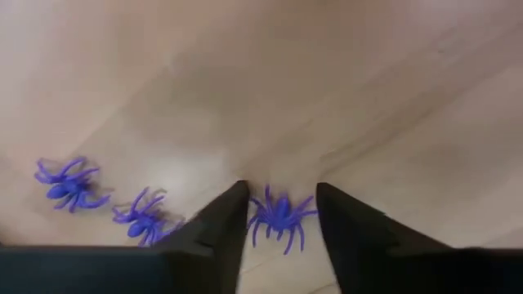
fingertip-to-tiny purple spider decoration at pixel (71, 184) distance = 0.087 meters
